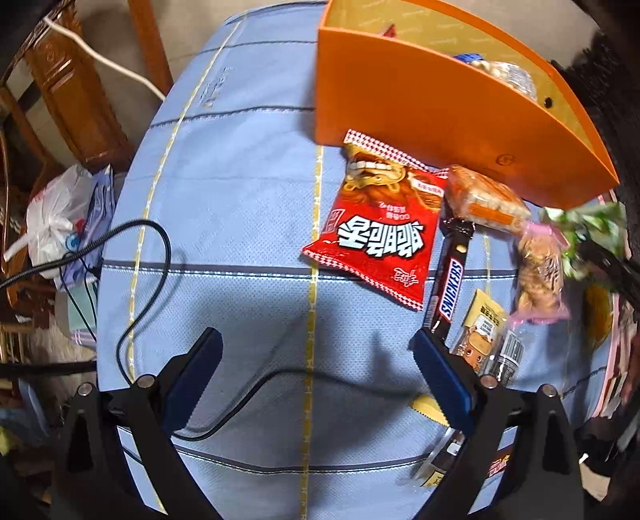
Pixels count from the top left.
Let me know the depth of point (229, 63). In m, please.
Along the camera's viewing axis, point (229, 63) is 0.228 m out.
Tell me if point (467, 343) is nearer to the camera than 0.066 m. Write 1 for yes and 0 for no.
0
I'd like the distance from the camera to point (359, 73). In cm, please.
The distance from the camera to point (359, 73) is 11.8 cm.
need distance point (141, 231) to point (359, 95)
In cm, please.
Straight-line distance, point (141, 231) to point (359, 95): 21.2 cm.
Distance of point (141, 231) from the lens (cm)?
Point (141, 231) appears at a camera distance of 18.0 cm.
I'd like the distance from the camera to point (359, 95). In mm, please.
Seen from the camera, point (359, 95) lies at a depth of 137 mm.
